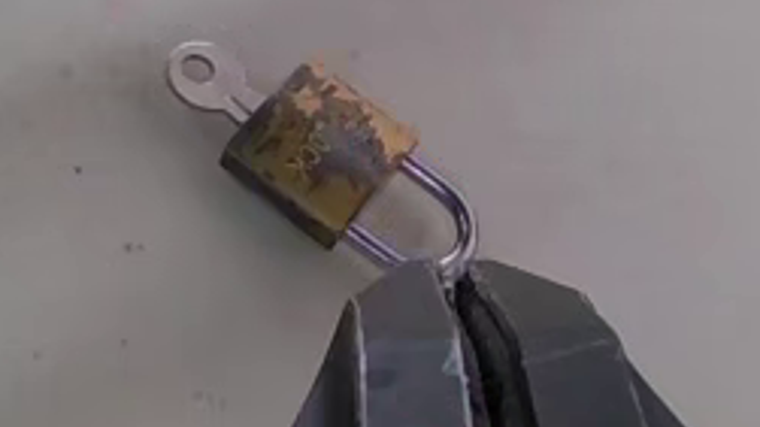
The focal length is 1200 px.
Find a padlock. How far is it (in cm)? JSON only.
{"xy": [319, 146], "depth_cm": 17.3}
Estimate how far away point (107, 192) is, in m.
0.167
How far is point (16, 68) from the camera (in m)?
0.173
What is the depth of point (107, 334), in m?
0.156
